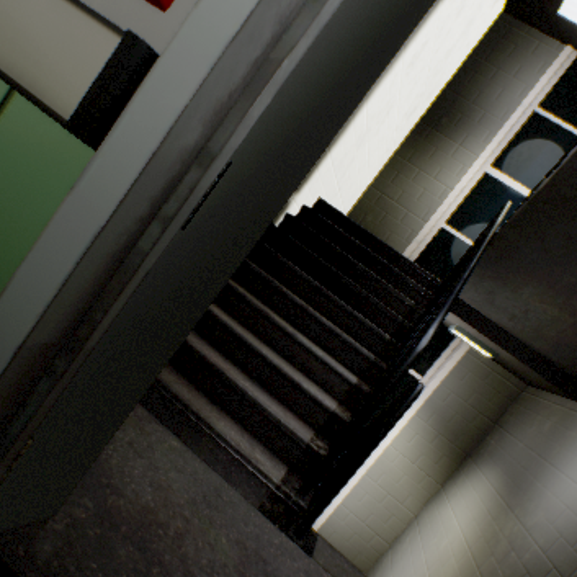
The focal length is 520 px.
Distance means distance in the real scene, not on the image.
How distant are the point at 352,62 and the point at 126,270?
726 mm

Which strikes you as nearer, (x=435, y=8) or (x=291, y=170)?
(x=291, y=170)

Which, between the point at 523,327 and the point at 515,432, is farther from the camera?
the point at 515,432

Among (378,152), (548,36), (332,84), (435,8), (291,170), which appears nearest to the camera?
(332,84)

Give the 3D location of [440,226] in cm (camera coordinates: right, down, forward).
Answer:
(190, -77, 703)

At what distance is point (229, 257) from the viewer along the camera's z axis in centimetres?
135

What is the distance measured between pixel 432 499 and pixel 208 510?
5.12m

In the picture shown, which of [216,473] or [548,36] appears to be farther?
[548,36]

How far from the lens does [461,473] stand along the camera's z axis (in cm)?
628

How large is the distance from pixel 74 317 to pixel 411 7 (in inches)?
42.0

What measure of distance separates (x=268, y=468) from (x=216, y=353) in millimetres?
801

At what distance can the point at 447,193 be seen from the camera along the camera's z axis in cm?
690

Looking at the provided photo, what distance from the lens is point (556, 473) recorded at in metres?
4.32

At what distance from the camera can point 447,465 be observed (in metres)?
6.60

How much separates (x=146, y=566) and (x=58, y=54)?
1.44m

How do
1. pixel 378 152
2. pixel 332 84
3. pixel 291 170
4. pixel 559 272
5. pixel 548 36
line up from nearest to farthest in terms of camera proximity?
pixel 332 84 < pixel 291 170 < pixel 559 272 < pixel 378 152 < pixel 548 36

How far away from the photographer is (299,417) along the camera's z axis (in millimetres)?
3056

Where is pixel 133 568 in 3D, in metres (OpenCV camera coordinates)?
(-0.47, 0.85, 1.50)

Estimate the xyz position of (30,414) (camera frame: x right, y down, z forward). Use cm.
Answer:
(-51, 25, 96)

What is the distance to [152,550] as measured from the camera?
1642 mm

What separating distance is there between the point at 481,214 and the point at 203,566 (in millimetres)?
6178

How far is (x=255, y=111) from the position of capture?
972 millimetres

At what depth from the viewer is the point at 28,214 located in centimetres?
88
